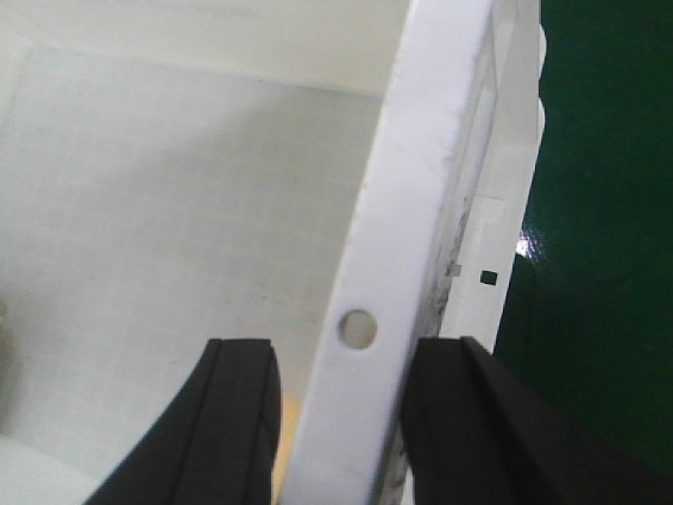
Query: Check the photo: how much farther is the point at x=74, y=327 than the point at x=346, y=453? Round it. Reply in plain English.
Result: Just about 29 cm.
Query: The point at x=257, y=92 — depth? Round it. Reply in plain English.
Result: It's roughly 37 cm from the lens.
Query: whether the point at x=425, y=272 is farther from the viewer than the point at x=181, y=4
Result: no
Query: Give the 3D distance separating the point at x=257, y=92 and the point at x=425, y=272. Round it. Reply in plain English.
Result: Best guess: 30 cm.
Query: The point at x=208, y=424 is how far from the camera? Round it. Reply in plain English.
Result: I'd estimate 9 cm.
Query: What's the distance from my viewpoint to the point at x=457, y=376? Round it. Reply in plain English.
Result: Looks like 10 cm.
